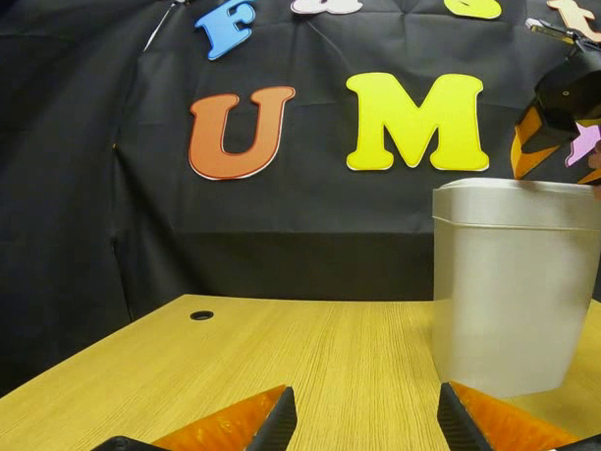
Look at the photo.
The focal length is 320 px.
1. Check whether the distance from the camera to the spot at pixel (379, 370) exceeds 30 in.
No
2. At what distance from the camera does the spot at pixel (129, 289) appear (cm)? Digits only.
82.8
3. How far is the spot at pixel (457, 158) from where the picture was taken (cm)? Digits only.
64.8
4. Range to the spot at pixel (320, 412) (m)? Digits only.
0.281
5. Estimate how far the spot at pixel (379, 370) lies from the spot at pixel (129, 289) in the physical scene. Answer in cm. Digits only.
78.0
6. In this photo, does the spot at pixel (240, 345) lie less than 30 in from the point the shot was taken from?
Yes
